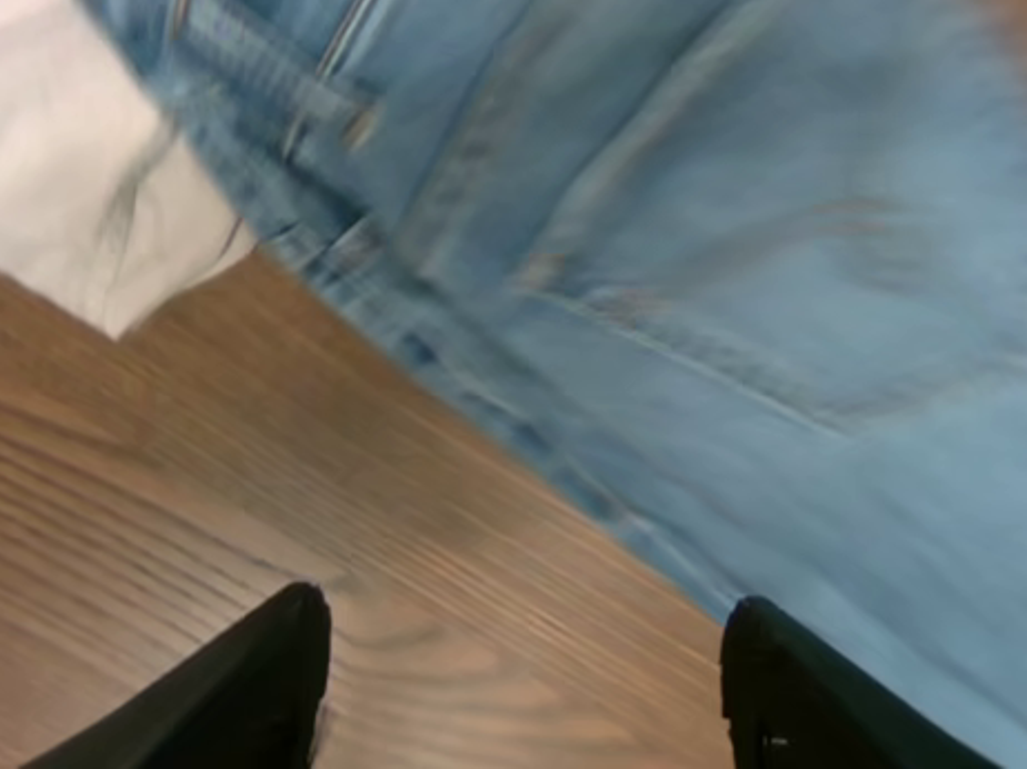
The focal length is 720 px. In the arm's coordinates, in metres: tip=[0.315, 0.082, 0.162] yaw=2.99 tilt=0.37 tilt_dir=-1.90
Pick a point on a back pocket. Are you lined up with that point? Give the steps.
Back pocket: pixel (819, 258)
Going straight down, the gripper lands at: (497, 423)
Gap right in the picture ≈ 0.118 m
Gap up in the picture ≈ 0.061 m
Picture right, in the arm's axes = (cos(yaw), sin(yaw)) = (cos(2.99), sin(2.99)) = (-0.989, 0.151)
Picture up, in the arm's axes = (-sin(yaw), cos(yaw)) = (-0.151, -0.989)
Move = gap right · picture right + gap up · picture up = 0.118 · (-0.989, 0.151) + 0.061 · (-0.151, -0.989) = (-0.126, -0.043) m
New position = tip + move = (0.315, 0.082) + (-0.126, -0.043) = (0.189, 0.039) m
Distance to move = √((-0.126)² + (-0.043)²) = 0.133 m
Lined up (within 0.02 m)? 0.133 ≥ 0.02, so no
